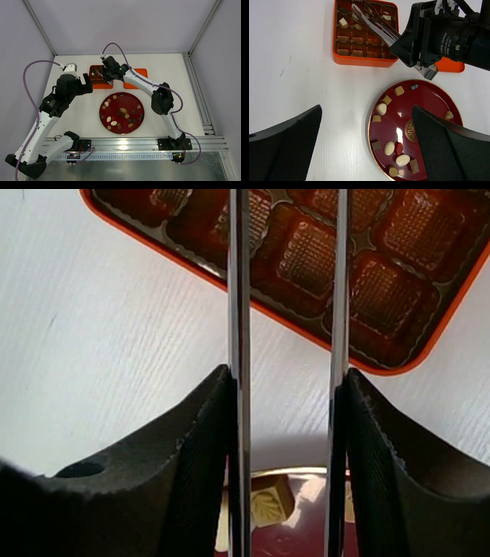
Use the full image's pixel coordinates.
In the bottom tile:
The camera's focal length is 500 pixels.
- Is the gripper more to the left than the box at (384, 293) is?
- yep
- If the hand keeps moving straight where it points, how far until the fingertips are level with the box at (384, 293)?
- roughly 9.6 centimetres
